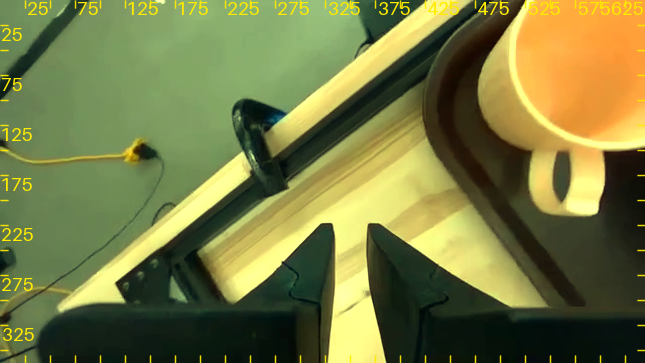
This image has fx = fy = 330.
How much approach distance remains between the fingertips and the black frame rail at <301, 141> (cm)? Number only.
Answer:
15.3
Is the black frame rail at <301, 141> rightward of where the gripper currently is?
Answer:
no
